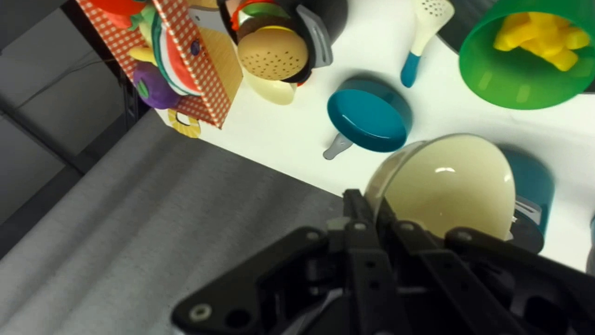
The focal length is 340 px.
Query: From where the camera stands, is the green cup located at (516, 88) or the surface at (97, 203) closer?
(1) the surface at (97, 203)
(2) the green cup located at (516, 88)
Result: 2
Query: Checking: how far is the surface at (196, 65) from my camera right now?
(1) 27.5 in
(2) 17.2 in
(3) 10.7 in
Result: 2
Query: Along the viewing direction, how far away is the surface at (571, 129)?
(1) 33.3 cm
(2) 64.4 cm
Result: 1
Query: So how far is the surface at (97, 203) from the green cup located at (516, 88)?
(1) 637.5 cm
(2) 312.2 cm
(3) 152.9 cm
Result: 3
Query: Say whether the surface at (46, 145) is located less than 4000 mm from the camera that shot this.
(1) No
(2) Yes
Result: 2
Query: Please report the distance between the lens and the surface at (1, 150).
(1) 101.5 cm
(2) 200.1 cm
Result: 2
